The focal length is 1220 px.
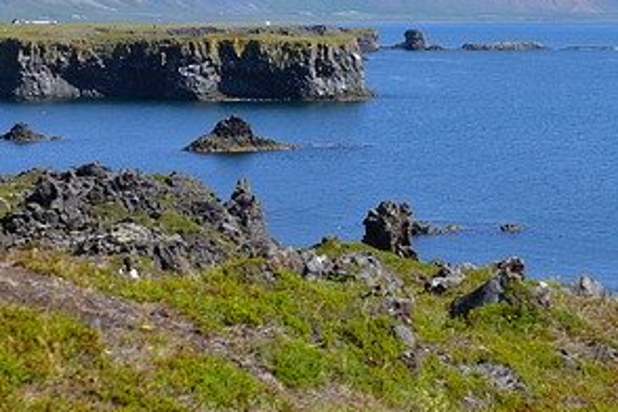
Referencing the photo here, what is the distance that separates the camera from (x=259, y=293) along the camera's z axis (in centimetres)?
2571

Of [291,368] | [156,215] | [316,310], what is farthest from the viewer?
[156,215]

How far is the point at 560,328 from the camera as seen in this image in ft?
109

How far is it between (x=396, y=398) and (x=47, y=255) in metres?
8.20

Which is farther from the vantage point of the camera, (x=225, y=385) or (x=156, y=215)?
(x=156, y=215)

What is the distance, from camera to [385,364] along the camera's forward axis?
78.8 feet

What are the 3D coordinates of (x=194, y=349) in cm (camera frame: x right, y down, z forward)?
(-200, 252, 2122)

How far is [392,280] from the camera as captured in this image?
4169 cm

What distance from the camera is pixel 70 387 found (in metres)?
18.2

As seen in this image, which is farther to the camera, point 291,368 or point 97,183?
point 97,183

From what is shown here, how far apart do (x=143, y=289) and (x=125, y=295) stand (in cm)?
62

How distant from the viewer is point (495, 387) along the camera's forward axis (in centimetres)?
2560

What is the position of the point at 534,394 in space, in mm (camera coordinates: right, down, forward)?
(4824, 4019, 25975)

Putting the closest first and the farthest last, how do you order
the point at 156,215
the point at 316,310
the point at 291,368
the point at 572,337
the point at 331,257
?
1. the point at 291,368
2. the point at 316,310
3. the point at 572,337
4. the point at 331,257
5. the point at 156,215

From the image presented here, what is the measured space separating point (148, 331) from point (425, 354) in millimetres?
7097

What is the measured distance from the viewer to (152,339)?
820 inches

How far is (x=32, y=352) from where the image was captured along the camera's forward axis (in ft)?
61.9

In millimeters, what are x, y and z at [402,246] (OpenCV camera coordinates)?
(5715, 2517, 74493)

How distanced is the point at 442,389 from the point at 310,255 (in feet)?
72.7

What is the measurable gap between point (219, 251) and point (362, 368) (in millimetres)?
35991

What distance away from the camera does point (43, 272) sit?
23.9 metres

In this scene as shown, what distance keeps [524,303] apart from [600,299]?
15.6ft

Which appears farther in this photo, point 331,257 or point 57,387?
point 331,257
